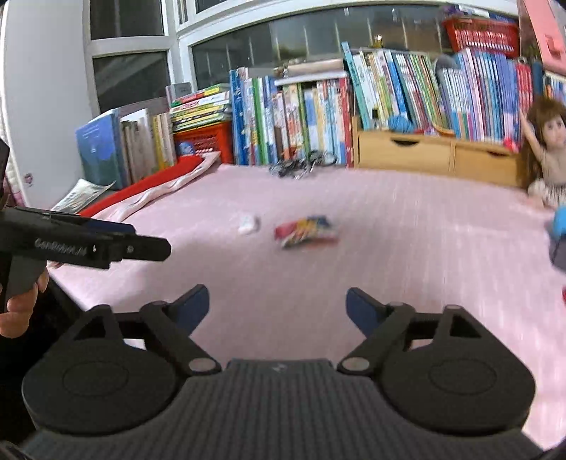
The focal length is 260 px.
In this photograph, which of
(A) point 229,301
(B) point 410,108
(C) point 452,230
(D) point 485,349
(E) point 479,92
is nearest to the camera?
(D) point 485,349

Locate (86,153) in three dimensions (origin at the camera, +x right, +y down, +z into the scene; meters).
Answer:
(-0.592, -0.222, 0.622)

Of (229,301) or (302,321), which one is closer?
(302,321)

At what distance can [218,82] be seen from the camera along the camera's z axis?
3.361 feet

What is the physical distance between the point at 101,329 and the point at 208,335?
17.4cm

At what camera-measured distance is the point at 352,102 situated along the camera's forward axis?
60.1 cm

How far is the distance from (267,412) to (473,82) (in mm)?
702

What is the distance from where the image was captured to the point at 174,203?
55.2cm

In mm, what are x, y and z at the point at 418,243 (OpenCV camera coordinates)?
(179, 23, 309)

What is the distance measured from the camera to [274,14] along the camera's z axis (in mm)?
704

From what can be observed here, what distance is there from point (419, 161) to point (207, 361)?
2.121 ft

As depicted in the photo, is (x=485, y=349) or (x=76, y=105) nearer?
(x=485, y=349)

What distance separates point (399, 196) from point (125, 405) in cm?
48.7

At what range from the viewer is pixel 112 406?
3.6 centimetres

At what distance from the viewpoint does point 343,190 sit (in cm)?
50.1

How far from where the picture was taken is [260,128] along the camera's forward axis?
0.739 m

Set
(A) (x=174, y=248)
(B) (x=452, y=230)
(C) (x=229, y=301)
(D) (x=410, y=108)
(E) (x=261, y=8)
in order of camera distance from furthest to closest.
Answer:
(E) (x=261, y=8) → (D) (x=410, y=108) → (A) (x=174, y=248) → (B) (x=452, y=230) → (C) (x=229, y=301)

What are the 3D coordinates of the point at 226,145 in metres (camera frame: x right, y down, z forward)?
(-0.164, -0.246, 0.770)

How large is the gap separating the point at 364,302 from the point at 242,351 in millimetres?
145

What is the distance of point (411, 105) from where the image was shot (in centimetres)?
56.8

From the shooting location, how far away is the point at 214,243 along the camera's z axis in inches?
14.84

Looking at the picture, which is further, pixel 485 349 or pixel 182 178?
pixel 182 178

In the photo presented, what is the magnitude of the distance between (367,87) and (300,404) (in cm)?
71.1
